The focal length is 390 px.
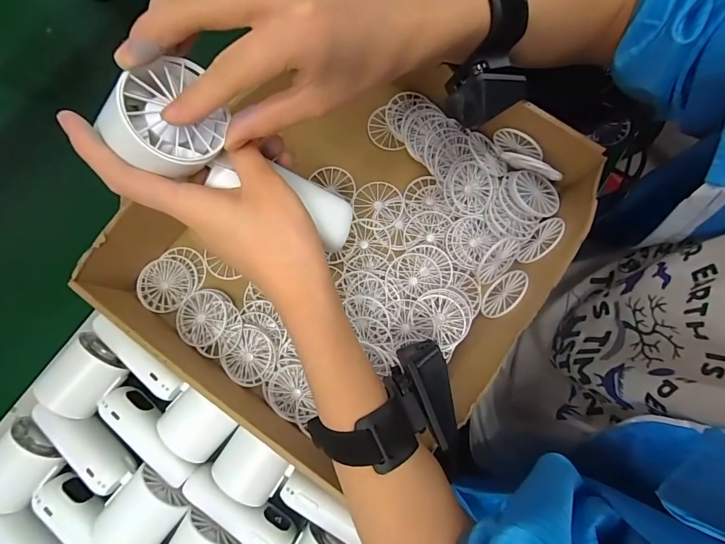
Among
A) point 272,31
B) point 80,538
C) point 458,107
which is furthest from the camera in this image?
point 80,538

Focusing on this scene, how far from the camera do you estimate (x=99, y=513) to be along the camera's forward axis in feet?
1.044

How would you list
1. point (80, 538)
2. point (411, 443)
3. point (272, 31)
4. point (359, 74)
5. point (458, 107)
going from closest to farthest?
point (272, 31) < point (359, 74) < point (411, 443) < point (458, 107) < point (80, 538)

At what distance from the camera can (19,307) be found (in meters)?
0.778

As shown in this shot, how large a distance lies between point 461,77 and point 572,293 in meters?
0.219

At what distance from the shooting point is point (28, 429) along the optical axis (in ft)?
1.092

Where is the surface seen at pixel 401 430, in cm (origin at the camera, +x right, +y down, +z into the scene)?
(2.4, 9.9, 24.2)

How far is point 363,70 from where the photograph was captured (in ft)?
0.667

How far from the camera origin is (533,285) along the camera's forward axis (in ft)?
1.057

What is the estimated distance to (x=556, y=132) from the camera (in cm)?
32.9

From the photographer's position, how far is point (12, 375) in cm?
74.5

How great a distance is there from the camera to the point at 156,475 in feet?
1.051

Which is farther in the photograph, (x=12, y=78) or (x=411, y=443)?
(x=12, y=78)

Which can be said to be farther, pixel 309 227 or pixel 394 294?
pixel 394 294

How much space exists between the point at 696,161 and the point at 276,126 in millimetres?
331

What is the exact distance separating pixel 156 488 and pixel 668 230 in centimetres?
42.9

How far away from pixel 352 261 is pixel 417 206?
0.277 ft

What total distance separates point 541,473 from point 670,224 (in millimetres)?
181

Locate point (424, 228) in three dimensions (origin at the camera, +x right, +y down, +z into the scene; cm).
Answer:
(6.0, -4.2, 37.8)

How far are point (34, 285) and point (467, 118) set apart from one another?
0.923 metres

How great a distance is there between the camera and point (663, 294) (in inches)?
9.38

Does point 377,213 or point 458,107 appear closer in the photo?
point 458,107

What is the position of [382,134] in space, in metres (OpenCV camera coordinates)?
(0.021, -0.144, 0.404)
